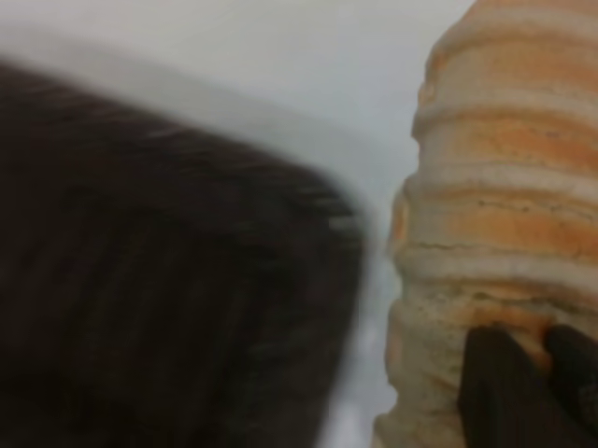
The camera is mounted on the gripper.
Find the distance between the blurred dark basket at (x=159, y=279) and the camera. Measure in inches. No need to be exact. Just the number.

13

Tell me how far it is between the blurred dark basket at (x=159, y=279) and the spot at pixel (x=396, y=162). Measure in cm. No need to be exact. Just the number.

16

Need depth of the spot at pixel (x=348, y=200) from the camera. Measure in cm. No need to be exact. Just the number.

35

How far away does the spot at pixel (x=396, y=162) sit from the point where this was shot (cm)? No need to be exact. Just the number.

35

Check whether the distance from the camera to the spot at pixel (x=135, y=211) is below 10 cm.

No.

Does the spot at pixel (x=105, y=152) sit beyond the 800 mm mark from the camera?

No.

